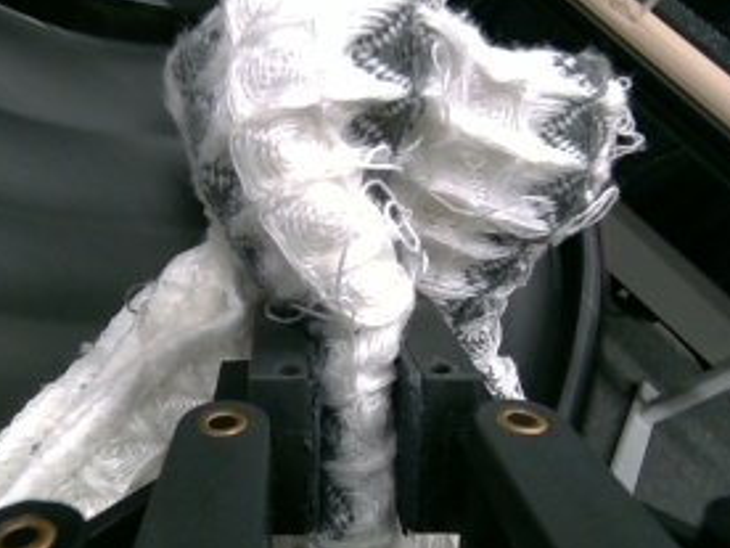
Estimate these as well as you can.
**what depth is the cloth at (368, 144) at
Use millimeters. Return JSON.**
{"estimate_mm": 91}

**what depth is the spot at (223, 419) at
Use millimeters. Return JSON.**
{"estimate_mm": 71}

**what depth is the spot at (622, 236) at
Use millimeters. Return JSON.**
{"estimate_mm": 1547}

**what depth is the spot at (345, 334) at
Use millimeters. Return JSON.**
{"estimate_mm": 87}

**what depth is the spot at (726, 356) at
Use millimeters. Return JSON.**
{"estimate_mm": 1512}

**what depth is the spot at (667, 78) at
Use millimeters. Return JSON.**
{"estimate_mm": 851}

